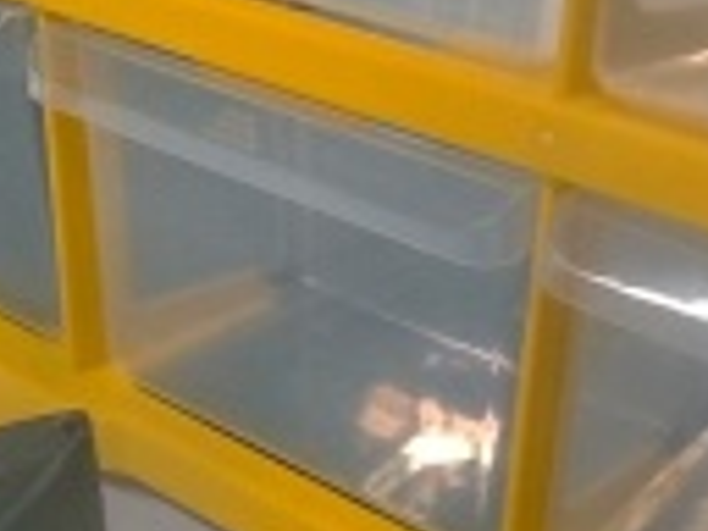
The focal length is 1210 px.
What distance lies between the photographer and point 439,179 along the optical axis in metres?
0.19

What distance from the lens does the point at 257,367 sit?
255 millimetres

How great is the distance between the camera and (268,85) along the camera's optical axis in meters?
0.22

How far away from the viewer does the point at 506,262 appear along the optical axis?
0.19 metres

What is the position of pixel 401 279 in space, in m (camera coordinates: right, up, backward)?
(0.009, -0.003, -0.219)

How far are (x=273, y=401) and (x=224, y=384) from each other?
1.4 centimetres

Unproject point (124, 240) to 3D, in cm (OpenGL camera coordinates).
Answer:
(-4.7, 0.5, -27.0)

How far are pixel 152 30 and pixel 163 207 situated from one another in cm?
4.2

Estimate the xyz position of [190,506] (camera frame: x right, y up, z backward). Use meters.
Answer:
(-0.034, -0.052, -0.265)

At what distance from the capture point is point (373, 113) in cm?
20.0

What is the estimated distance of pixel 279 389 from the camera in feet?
0.82

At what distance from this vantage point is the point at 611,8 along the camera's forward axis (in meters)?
0.17

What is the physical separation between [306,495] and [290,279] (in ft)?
0.14

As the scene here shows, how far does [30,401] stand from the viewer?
286 mm

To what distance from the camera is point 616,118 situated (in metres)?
0.17
